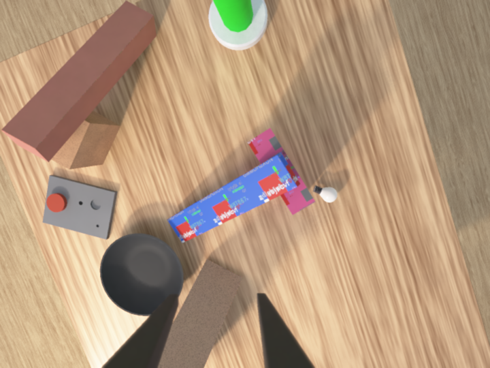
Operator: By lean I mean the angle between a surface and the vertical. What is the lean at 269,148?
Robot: 90 deg
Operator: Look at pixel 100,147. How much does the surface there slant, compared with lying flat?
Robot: 90 deg
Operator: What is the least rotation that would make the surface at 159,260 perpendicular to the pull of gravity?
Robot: 0 deg
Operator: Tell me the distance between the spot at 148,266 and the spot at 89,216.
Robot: 0.135 m
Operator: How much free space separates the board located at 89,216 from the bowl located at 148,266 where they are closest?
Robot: 0.025 m
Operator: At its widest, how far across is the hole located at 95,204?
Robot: 0.019 m
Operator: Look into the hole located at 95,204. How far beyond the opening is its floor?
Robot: 0.004 m
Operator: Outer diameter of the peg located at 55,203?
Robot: 0.033 m
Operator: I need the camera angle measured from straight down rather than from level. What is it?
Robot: 9 deg
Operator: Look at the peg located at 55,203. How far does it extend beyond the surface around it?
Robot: 0.008 m
